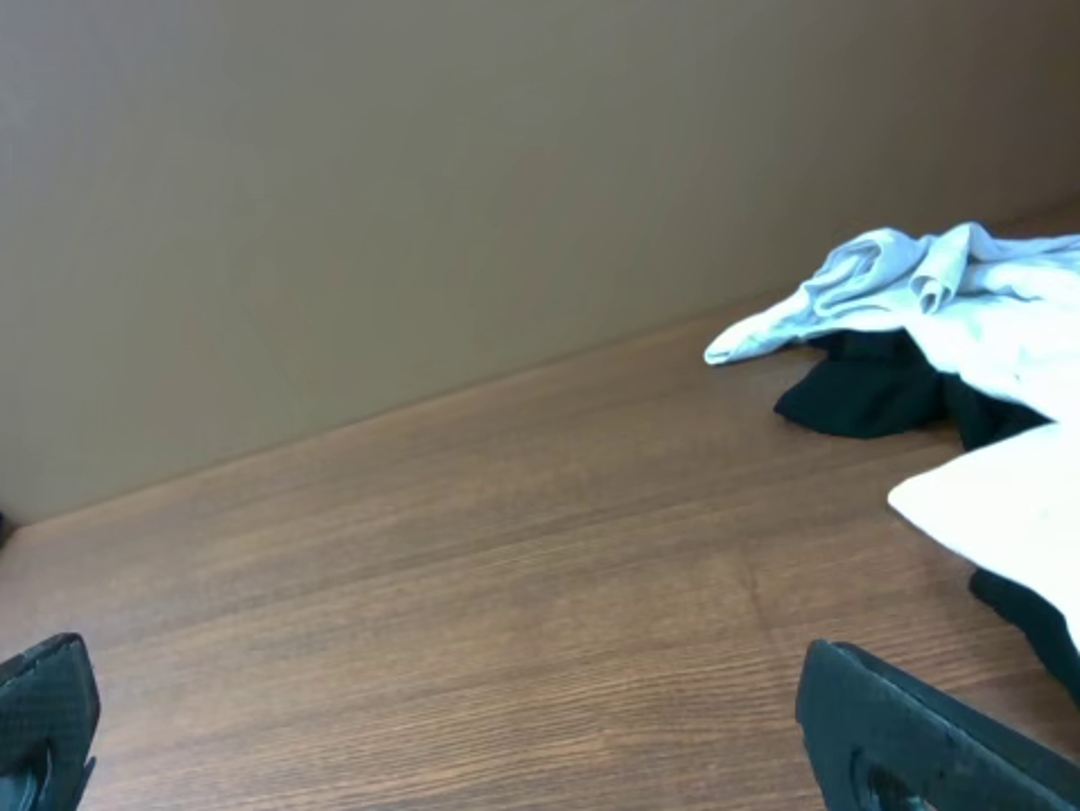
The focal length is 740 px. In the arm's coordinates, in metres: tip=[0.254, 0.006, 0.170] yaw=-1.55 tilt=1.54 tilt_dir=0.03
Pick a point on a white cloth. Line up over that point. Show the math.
White cloth: pixel (1049, 317)
Going straight down, the gripper lands: below the picture
Offset right in the picture ≈ 0.267 m
Offset up in the picture ≈ 0.288 m
Picture right, in the arm's axes = (cos(yaw), sin(yaw)) = (cos(-1.55), sin(-1.55)) = (0.021, -1.000)
Picture up, in the arm's axes = (-sin(yaw), cos(yaw)) = (1.000, 0.021)
Move = offset right * picture right + offset up * picture up = 0.267 * (0.021, -1.000) + 0.288 * (1.000, 0.021) = (0.294, -0.261) m
New position = tip + move = (0.254, 0.006) + (0.294, -0.261) = (0.548, -0.255) m
Length of the move = sqrt(0.294^2 + (-0.261)^2) = 0.393 m
Lined up already (within 0.02 m)? 0.393 >= 0.02, so no
